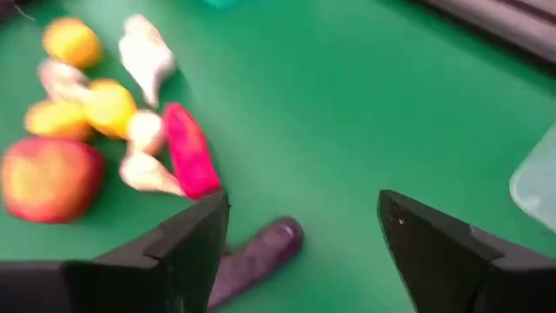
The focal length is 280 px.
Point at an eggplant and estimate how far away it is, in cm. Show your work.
Location: (256, 252)
Endpoints: (240, 247), (261, 280)
Size in pixels = √((261 - 240)² + (280 - 247)²) = 39 px
Physical size ≈ 3.2 cm
Distance from the camera = focal length · physical size / size in pixels = 280 · 3.2 / 39 = 23.0 cm
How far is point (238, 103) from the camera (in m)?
0.34
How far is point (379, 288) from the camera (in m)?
0.24
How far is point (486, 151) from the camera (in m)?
0.27
